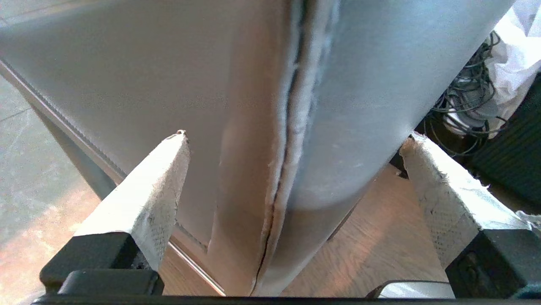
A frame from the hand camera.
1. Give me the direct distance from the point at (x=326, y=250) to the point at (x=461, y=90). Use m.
0.586 meters
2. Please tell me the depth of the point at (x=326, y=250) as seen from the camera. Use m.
0.798 meters
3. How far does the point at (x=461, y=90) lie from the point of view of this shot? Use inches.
29.5 inches
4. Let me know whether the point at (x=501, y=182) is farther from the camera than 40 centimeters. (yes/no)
Yes
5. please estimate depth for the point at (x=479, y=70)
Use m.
0.738 meters
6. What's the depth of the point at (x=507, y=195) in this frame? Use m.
0.783 meters
